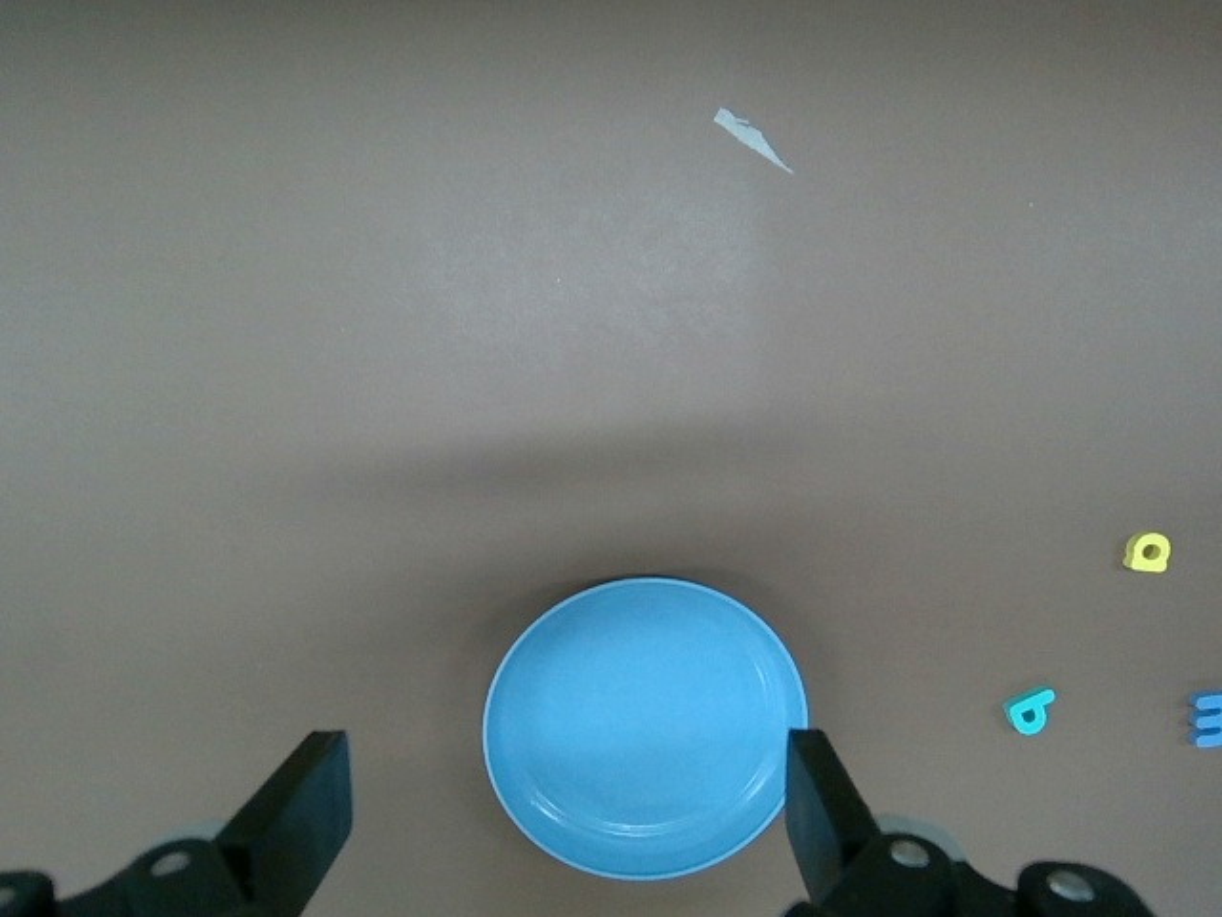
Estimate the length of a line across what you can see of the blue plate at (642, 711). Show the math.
Physical size: about 19.2 cm
Edge pixels: (596, 874), (686, 584)
Apparent size = sqrt((686 - 596)^2 + (874 - 584)^2) = 304 px
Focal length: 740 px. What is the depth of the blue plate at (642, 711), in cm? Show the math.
Depth = focal length * physical size / apparent size = 740 * 19.2 / 304 = 46.7 cm
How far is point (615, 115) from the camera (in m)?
0.41
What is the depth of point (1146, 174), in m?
0.43
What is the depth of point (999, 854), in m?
0.50
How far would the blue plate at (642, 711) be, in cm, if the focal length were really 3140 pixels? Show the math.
Depth = focal length * physical size / apparent size = 3140 * 19.2 / 304 = 198.3 cm
